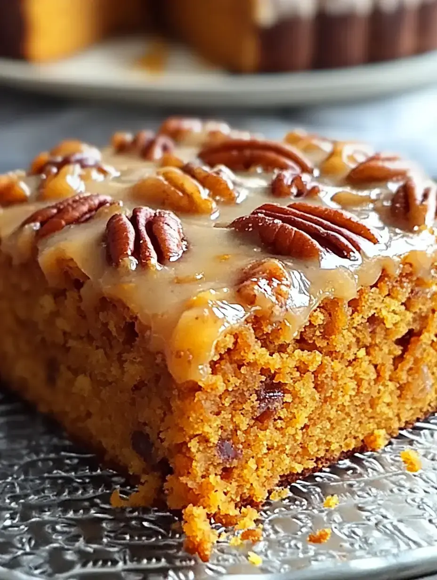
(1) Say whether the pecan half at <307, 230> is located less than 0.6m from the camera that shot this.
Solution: Yes
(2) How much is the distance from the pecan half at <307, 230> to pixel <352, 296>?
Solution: 1.7cm
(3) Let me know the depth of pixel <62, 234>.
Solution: 28.6cm
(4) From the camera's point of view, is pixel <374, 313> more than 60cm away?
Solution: No
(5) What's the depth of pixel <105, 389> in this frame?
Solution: 28.6cm
